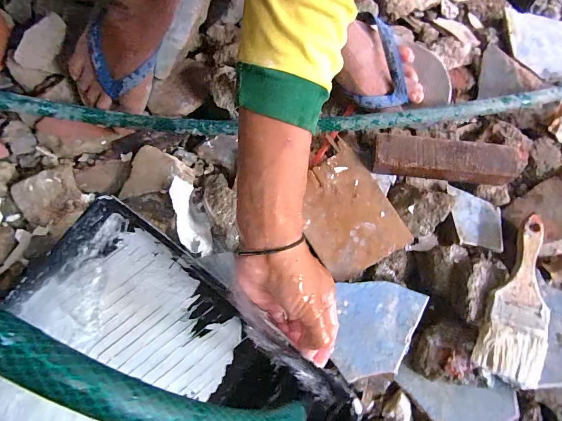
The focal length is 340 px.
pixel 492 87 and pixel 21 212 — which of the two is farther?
pixel 492 87

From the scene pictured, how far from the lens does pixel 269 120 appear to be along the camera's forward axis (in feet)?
0.876

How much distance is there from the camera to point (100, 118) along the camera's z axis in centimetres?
43.3

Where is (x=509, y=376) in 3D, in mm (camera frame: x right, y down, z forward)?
(242, 176, 358)

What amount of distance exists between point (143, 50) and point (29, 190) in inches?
9.09

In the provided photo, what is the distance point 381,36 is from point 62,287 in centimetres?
49.1

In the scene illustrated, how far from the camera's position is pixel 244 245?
11.31 inches

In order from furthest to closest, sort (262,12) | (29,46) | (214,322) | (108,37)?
1. (29,46)
2. (108,37)
3. (214,322)
4. (262,12)

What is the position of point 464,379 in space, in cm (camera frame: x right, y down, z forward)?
(20.1, 18.5, 37.3)

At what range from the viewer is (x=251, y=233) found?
28.5cm

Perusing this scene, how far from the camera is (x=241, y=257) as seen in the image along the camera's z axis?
11.44 inches

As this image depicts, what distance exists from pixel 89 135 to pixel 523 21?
0.665 meters

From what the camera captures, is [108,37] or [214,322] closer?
[214,322]

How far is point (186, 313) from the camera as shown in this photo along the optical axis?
1.245 ft

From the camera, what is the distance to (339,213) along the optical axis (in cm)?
44.9

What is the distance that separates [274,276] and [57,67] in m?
0.462

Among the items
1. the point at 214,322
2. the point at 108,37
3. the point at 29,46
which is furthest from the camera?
the point at 29,46

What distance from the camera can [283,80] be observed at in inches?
10.19

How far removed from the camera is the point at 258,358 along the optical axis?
37.0 centimetres

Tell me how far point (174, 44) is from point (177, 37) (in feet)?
0.040

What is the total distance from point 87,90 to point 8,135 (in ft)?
0.465

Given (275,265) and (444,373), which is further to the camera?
(444,373)

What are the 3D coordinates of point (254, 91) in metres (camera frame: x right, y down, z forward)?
(-0.020, -0.091, 0.263)
